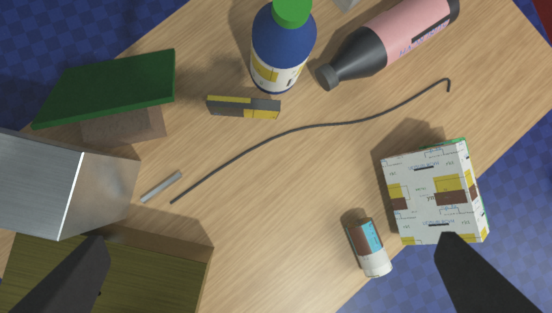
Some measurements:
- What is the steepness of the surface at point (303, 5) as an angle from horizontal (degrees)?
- Approx. 0°
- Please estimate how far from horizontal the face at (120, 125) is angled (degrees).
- Approx. 0°
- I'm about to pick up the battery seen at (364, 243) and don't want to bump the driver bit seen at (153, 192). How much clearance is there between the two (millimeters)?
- Approx. 200 millimeters
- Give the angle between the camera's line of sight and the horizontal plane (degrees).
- Approx. 84°
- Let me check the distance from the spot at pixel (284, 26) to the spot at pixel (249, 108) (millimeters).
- Approx. 115 millimeters
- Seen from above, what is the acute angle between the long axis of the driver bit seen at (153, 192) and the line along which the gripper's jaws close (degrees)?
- Approx. 36°
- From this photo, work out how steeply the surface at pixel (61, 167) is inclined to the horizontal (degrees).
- Approx. 0°
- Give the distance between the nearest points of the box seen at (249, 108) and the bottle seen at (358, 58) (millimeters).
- Approx. 58 millimeters
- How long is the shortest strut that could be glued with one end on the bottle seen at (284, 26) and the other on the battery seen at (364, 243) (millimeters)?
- Approx. 176 millimeters
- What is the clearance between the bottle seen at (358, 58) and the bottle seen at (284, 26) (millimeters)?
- Approx. 16 millimeters
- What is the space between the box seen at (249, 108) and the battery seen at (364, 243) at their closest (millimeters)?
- Approx. 152 millimeters
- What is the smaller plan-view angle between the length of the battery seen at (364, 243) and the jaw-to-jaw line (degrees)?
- Approx. 68°
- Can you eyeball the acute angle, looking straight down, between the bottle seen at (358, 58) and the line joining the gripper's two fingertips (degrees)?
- Approx. 33°
